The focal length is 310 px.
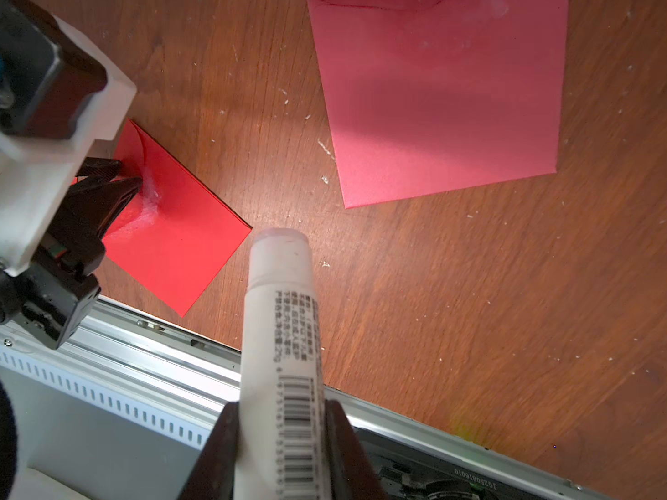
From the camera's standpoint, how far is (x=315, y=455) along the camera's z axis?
71 millimetres

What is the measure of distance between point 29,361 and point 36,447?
6.87 inches

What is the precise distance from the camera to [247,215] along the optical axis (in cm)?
20.2

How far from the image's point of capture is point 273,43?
0.160 metres

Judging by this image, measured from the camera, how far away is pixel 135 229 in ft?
0.707

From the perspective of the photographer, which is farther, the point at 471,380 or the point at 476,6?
the point at 471,380

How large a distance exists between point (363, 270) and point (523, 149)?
104 millimetres

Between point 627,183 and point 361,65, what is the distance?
14.1cm

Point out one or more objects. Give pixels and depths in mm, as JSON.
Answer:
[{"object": "red envelope", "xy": [175, 243], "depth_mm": 216}, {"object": "glue stick", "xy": [280, 338], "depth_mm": 83}]

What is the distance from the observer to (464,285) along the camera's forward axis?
0.205 metres

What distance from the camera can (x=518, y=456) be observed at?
10.14 inches

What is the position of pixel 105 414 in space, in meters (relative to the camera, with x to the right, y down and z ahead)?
(-0.260, 0.174, 0.314)

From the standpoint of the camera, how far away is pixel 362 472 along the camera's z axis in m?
0.066

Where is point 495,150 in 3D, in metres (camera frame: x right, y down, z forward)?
(0.081, -0.048, 0.172)

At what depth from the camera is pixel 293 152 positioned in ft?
0.597

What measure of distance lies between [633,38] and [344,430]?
7.49 inches

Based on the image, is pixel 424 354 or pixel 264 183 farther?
pixel 424 354

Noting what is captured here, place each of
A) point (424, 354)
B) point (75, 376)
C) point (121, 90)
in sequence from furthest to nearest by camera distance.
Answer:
1. point (75, 376)
2. point (424, 354)
3. point (121, 90)
